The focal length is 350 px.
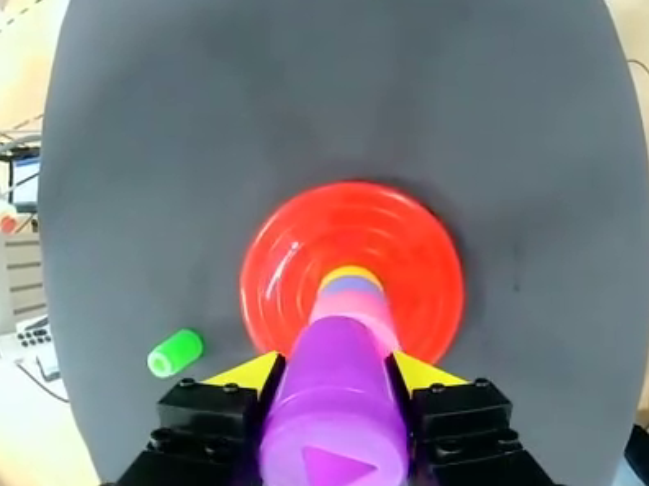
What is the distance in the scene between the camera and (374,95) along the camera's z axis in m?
0.259

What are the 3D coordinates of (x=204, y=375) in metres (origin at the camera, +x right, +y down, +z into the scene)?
(-0.111, 0.121, 0.287)

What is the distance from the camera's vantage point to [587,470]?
0.799 ft

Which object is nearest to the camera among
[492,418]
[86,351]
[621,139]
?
[492,418]

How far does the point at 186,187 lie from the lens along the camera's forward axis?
28.2cm

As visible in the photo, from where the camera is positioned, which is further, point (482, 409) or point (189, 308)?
point (189, 308)

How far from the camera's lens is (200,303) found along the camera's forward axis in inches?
11.18

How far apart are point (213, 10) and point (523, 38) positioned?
29.8cm

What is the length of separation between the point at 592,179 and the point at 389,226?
0.646 feet

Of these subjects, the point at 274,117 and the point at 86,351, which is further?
the point at 86,351

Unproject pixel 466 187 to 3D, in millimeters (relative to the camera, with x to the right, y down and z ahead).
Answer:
(111, -44, 254)

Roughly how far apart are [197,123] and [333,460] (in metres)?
0.283

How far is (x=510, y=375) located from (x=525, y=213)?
5.56 inches

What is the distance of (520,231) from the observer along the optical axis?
250mm

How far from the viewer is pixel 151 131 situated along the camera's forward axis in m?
0.284

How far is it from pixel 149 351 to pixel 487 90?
1.264 feet

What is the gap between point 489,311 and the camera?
256mm

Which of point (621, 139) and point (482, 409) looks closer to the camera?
point (482, 409)

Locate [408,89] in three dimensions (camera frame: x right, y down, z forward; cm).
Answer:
(6.7, -12.5, 25.6)

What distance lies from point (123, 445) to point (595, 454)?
1.772 ft

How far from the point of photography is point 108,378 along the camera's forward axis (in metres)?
0.303

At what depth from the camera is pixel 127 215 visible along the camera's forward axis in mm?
290

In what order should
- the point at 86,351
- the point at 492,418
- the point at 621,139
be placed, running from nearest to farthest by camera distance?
the point at 492,418, the point at 621,139, the point at 86,351
